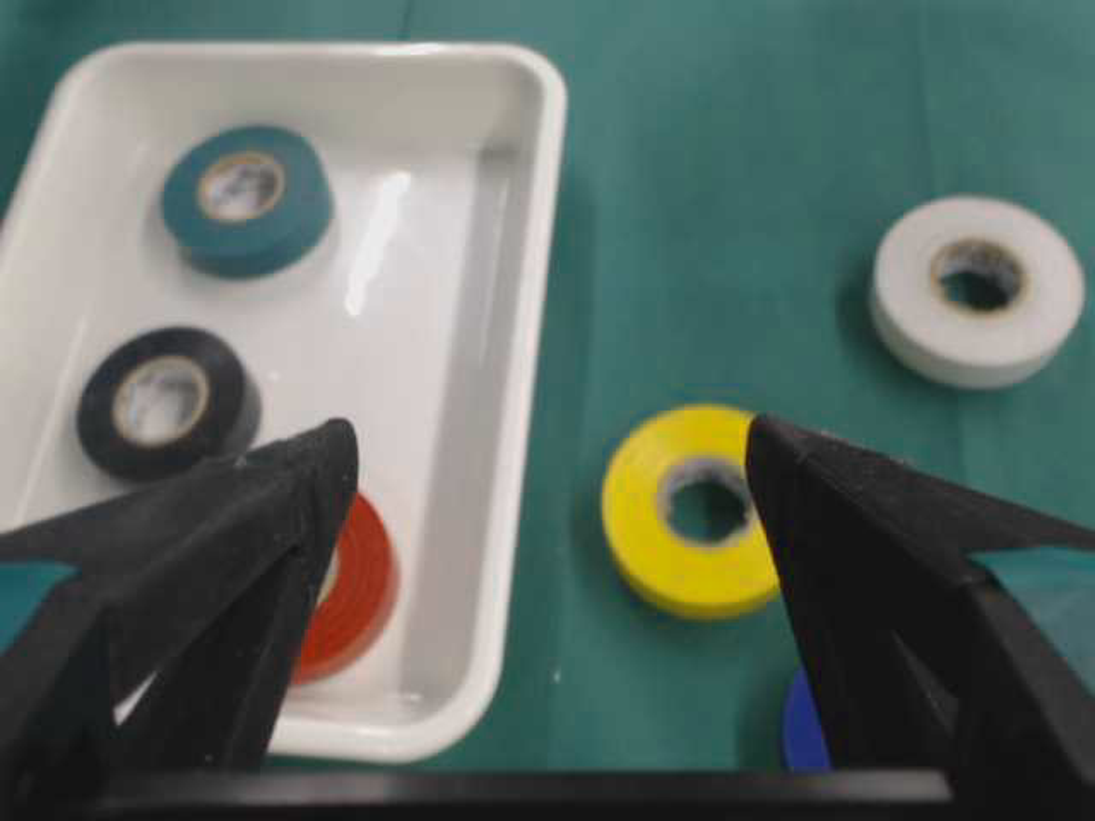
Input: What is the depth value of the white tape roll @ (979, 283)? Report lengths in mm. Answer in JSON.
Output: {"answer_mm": 431}
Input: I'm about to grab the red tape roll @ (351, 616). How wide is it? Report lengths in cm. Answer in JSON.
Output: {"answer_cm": 2.1}
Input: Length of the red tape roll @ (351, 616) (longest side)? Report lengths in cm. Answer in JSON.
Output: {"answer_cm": 5.5}
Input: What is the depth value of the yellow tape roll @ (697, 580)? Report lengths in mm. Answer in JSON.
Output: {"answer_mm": 370}
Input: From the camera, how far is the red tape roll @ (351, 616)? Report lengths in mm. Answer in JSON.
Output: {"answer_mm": 371}
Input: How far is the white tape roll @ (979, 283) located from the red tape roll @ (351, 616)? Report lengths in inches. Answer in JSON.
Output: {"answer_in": 10.8}
